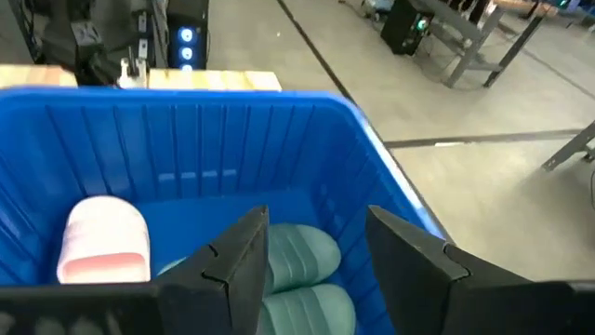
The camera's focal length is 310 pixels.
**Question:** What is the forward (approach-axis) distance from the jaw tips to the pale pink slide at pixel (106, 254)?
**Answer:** 205mm

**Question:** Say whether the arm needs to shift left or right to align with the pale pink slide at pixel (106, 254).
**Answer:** Left

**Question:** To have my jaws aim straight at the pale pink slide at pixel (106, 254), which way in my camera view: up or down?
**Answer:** Down

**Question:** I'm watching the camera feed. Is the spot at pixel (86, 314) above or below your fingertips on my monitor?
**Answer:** Below

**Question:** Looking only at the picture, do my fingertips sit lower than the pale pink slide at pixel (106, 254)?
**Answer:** No

